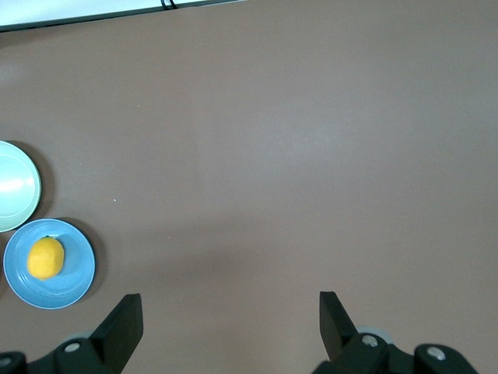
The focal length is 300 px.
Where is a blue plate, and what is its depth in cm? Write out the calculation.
Position in the image: (76, 286)
Edges: (49, 219), (49, 308)
Apparent size = 308 - 219 = 89 px
Actual size ≈ 19.8 cm
Distance from the camera = focal length * actual size / apparent size = 300 * 19.8 / 89 = 66.7 cm
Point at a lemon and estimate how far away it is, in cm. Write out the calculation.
Position in the image: (46, 258)
Edges: (45, 237), (45, 279)
Apparent size = 279 - 237 = 42 px
Actual size ≈ 8.7 cm
Distance from the camera = focal length * actual size / apparent size = 300 * 8.7 / 42 = 62.1 cm
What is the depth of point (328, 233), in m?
0.655
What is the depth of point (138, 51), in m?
0.637
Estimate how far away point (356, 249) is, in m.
0.656
